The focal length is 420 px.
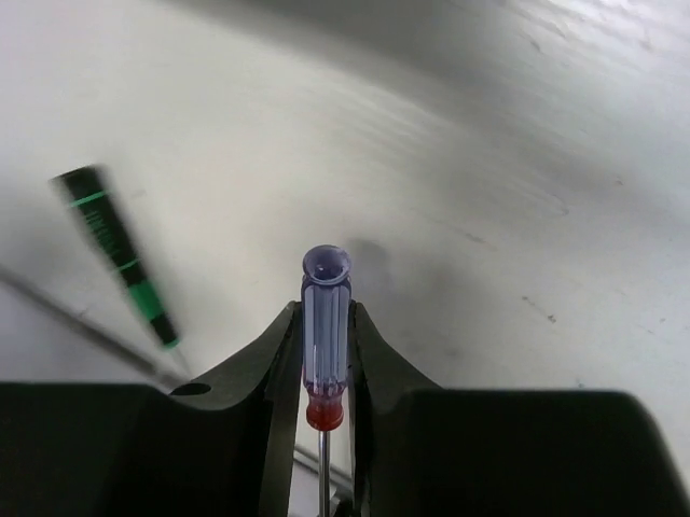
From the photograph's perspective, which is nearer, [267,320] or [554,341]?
[554,341]

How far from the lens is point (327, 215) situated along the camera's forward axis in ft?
0.555

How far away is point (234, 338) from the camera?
0.216 metres

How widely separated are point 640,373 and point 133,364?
25.7 centimetres

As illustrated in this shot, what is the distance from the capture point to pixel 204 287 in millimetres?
207

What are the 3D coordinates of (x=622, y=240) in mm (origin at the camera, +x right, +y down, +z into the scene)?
(92, -8, 138)

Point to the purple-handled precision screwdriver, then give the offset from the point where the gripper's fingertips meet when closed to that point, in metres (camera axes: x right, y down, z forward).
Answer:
[326, 278], offset (0.000, -0.012, -0.020)

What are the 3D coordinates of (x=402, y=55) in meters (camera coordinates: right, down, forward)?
(0.019, -0.068, 0.136)

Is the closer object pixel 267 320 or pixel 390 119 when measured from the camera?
pixel 390 119

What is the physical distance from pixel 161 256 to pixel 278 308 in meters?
0.066

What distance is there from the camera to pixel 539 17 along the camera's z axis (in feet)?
0.395

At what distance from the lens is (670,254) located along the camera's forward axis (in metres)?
0.135

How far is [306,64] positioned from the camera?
147 millimetres

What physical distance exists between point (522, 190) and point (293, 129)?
85 mm

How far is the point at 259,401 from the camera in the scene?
0.223 ft

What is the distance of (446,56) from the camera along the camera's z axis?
0.132 m

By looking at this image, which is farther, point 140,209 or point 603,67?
point 140,209

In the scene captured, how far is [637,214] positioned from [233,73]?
0.485 ft
